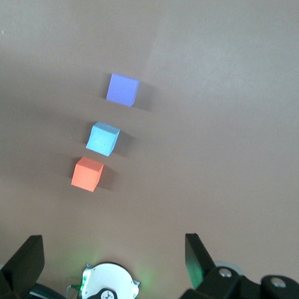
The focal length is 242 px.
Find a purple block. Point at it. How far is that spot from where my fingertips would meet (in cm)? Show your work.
Where the fingertips would meet: at (114, 237), depth ≈ 16.4 cm
Purple block: at (122, 90), depth ≈ 54.7 cm
Ahead = object depth - fingertip depth = 54.7 - 16.4 = 38.3 cm
Right of the fingertips ≈ -0.8 cm
Down from the fingertips ≈ -19.6 cm
Distance = √(ahead² + right² + down²) = √(38.3² + (-0.8)² + (-19.6)²) = 43.0 cm
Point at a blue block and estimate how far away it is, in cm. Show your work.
Position in the image: (103, 138)
Opposite edges: (97, 152), (108, 125)
Apparent size = √((108 - 97)² + (152 - 125)²) = 29 px
Real size ≈ 7.5 cm
Depth = focal length × real size / apparent size = 242 × 7.5 / 29 = 62.6 cm
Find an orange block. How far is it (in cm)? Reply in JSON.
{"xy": [87, 173], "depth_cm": 62.3}
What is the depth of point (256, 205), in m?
0.64
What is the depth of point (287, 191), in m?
0.62
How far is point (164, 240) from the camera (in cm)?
71.6
